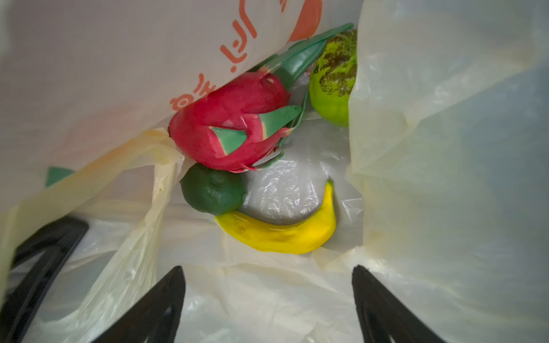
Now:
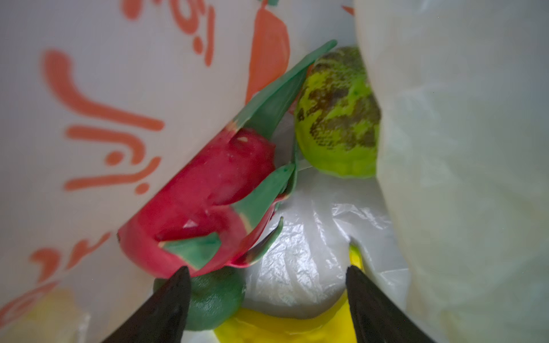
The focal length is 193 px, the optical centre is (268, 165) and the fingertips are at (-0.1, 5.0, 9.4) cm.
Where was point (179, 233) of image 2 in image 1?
[221, 125]
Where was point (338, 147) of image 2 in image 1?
[334, 93]
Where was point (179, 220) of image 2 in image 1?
[222, 118]
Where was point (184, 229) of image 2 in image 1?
[224, 124]
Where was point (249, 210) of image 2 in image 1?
[268, 123]
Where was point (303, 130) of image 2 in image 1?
[315, 80]
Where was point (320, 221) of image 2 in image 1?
[310, 160]
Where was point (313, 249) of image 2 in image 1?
[300, 180]
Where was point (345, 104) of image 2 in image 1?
[345, 66]
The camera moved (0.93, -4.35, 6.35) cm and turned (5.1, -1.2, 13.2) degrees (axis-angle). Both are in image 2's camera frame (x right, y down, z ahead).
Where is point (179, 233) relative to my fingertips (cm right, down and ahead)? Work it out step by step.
Match in image 1: (221, 125)
Lens distortion: small, but non-square pixels can throw off triangulation
Depth by eye ≈ 10.2 cm
Right of the camera ≈ -4.7 cm
Down from the camera ≈ 3.4 cm
Offset = (right, down, depth) − fingertips = (-4.7, 3.4, 10.2) − (-0.1, 5.0, 9.4) = (-4.6, -1.6, 0.8) cm
Is that point where the fingertips would close? maybe
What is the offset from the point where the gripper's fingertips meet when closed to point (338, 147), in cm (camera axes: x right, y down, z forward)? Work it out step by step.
Match in image 1: (334, 93)
Lens distortion: small, but non-square pixels can throw off triangulation
Depth by eye ≈ 10.0 cm
Right of the camera = (x − centre x) × depth ÷ focal length = (338 − 268) × 10.0 ÷ 193 = 3.6 cm
Down from the camera = (y − centre y) × depth ÷ focal length = (147 − 165) × 10.0 ÷ 193 = -0.9 cm
Offset = (right, down, depth) − fingertips = (3.6, -0.9, 10.0) − (-0.1, 5.0, 9.4) = (3.7, -5.9, 0.6) cm
Is that point where the fingertips would close? no
